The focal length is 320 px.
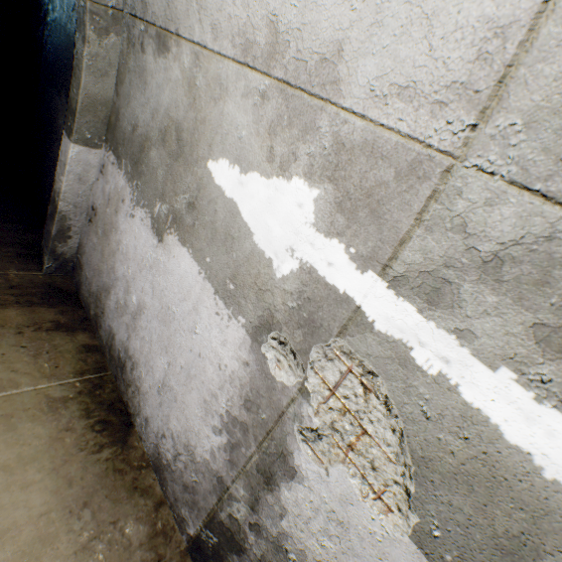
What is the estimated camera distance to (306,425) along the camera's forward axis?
4.12ft

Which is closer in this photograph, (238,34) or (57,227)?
(238,34)

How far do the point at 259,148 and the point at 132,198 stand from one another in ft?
4.21

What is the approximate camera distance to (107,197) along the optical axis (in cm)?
248

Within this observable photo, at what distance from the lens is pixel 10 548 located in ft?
4.72

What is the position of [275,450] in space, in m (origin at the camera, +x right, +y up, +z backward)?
(-0.02, -0.71, -1.36)

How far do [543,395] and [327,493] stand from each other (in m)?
0.80

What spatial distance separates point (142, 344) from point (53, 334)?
35.4 inches

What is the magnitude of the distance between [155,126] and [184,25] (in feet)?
1.90

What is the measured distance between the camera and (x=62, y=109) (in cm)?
323

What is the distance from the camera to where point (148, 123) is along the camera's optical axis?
2.01 metres

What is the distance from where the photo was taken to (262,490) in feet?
4.64

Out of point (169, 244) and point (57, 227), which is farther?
point (57, 227)

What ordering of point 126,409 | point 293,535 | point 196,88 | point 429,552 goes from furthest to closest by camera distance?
1. point 126,409
2. point 196,88
3. point 293,535
4. point 429,552

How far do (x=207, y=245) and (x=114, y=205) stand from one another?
123 cm

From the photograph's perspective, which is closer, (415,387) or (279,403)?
(415,387)

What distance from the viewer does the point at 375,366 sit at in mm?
1056

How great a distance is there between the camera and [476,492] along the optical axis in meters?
0.89

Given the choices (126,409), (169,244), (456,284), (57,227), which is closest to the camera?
(456,284)

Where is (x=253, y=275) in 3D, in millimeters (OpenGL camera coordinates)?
(-123, 26, -1419)

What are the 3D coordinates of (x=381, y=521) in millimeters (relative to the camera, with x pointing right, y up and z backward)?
(326, -782, -1066)

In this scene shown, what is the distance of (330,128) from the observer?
108 centimetres

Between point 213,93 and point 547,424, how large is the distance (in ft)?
5.71
